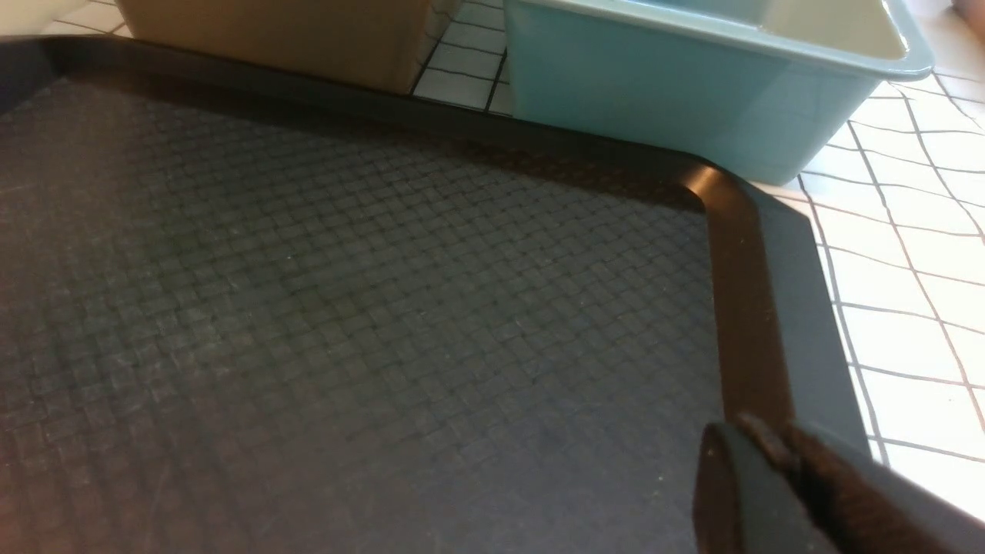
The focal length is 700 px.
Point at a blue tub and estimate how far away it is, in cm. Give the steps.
Position in the image: (662, 99)
Edge pixels: (513, 92), (871, 92)
Size in pixels = 871 - 513 = 358 px
True size: about 17.1 cm
Distance from the camera = focal length * true size / size in pixels = 700 * 17.1 / 358 = 33.4 cm
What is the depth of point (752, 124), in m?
0.350
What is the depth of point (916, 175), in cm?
40.9
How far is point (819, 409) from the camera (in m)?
0.239
